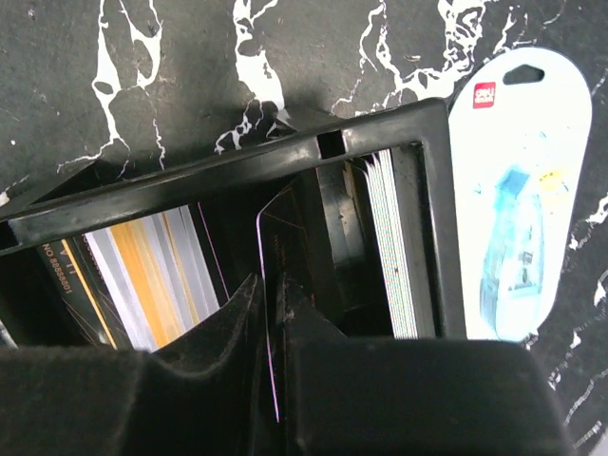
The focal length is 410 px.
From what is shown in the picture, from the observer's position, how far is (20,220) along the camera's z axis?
10.4cm

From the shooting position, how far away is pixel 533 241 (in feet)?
0.698

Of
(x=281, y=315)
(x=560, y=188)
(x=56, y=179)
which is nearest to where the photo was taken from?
(x=281, y=315)

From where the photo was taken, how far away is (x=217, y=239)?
0.185m

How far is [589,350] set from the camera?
27.6 centimetres

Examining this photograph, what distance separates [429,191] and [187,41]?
0.115 m

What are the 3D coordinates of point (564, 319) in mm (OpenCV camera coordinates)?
(164, 58, 262)

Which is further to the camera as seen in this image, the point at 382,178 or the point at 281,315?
the point at 382,178

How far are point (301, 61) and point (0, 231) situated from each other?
0.130 metres

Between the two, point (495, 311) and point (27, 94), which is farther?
point (495, 311)

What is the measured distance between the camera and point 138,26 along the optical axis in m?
0.161

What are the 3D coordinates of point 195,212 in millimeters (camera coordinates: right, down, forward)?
(-46, -7, 174)

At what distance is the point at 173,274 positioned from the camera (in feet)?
0.584

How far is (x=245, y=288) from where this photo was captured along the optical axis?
122mm

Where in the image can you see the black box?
[201,165]

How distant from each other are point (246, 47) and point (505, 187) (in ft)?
0.476

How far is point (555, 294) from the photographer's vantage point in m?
0.253

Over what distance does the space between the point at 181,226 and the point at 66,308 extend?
0.059 meters
